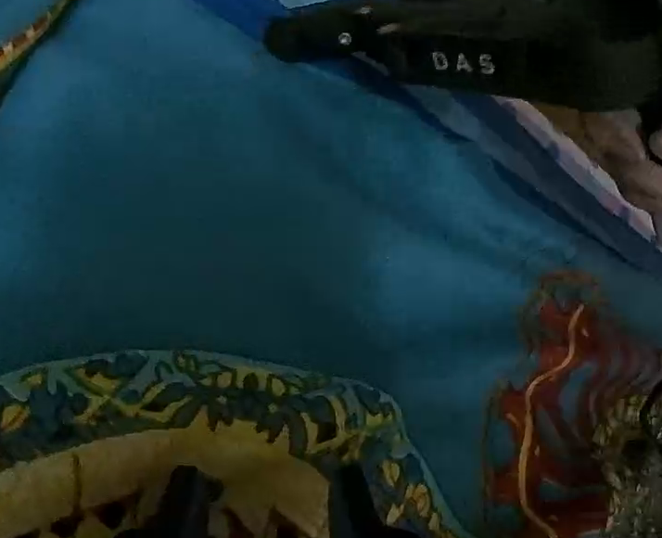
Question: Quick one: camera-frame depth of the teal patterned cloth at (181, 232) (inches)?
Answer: ~6.5 in

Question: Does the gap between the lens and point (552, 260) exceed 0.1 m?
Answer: yes

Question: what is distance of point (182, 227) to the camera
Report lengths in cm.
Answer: ~16.7 cm

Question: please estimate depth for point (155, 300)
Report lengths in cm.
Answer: ~15.2 cm

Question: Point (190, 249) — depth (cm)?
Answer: ~16.5 cm

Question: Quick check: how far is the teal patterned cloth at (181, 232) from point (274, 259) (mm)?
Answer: ~31 mm

